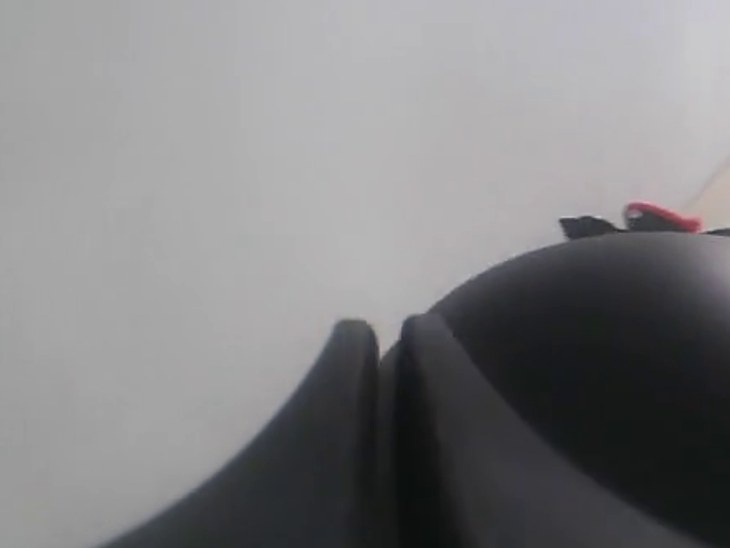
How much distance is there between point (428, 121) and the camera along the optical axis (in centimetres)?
66.0

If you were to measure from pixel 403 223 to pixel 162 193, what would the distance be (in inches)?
8.58

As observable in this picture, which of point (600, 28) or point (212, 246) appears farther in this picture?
point (600, 28)

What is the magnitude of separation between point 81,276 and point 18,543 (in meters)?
0.184

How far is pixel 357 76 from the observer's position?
599mm

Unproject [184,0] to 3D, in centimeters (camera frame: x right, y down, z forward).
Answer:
(-11.3, -17.0, 49.8)

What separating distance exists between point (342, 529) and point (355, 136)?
0.564 meters

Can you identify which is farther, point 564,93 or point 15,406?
point 564,93

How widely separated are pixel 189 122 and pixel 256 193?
0.076 meters

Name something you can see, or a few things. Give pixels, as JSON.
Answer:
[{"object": "red buckle", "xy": [663, 213]}, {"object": "helmet shell", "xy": [689, 385]}]

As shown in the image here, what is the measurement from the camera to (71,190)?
491mm

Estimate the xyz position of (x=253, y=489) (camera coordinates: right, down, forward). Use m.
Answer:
(-0.010, 0.018, 0.073)

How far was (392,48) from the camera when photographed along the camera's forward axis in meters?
0.614

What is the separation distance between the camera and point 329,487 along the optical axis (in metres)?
0.073

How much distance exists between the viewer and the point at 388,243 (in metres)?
0.668

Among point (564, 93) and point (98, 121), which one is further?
point (564, 93)

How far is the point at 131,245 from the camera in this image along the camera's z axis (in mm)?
530

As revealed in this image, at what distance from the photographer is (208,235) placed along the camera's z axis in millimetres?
563
